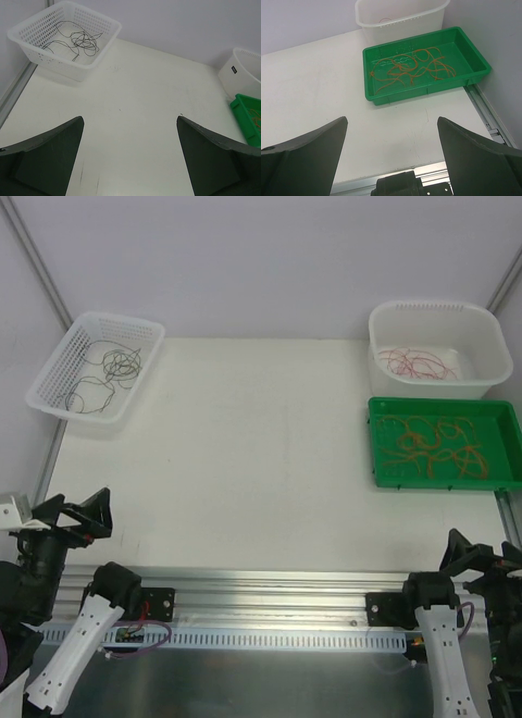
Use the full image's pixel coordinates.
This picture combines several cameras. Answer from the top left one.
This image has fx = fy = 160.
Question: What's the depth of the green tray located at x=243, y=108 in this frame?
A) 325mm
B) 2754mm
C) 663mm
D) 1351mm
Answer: C) 663mm

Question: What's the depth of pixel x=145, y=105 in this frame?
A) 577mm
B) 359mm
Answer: A) 577mm

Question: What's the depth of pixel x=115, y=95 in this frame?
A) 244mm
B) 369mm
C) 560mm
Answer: C) 560mm

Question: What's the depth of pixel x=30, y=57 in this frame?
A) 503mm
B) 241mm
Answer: A) 503mm

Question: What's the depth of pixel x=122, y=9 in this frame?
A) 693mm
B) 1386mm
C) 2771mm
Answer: A) 693mm

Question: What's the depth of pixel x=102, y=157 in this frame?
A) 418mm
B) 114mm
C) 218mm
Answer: A) 418mm

